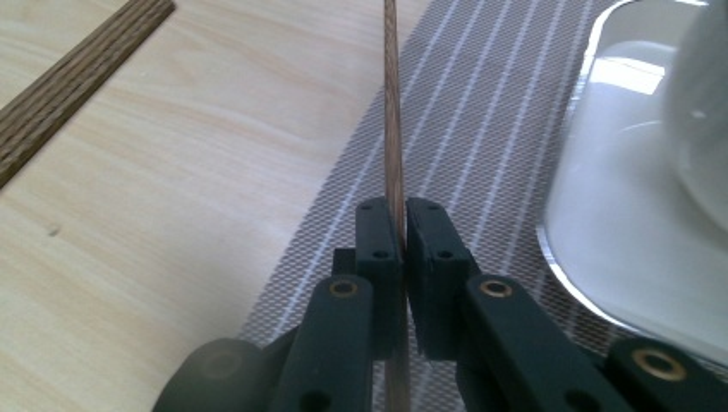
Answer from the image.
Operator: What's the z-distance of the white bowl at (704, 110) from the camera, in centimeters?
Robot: approx. 9.8 cm
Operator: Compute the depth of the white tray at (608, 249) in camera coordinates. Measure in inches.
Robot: approx. 5.2 in
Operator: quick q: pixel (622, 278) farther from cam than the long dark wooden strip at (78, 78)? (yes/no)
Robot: no
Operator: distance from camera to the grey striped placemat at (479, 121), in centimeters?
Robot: approx. 16.2 cm
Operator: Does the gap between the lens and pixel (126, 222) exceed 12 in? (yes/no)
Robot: no
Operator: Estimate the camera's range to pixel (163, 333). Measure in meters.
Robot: approx. 0.132 m
